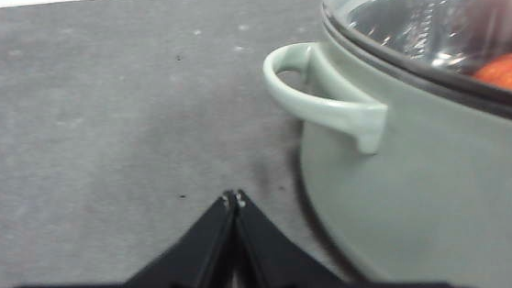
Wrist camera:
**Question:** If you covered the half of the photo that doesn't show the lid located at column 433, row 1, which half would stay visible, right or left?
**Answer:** Right

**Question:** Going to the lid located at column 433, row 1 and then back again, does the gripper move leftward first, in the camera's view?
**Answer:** No

